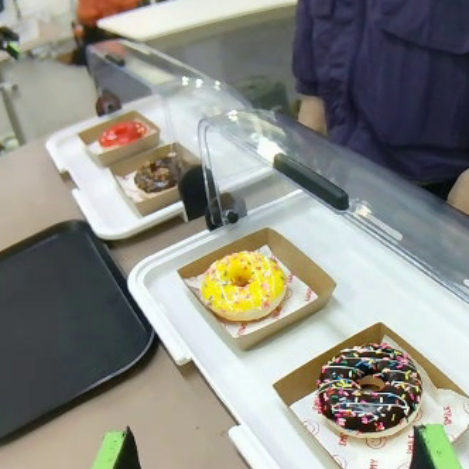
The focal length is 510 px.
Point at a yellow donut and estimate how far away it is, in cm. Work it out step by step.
Position in the image: (245, 284)
Endpoints: (202, 286), (286, 286)
Apparent size = 286 - 202 = 84 px
Real size: about 9.2 cm
Depth = focal length * real size / apparent size = 510 * 9.2 / 84 = 55.9 cm
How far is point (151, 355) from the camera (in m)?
0.528
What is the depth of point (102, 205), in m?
0.755
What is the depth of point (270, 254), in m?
0.625
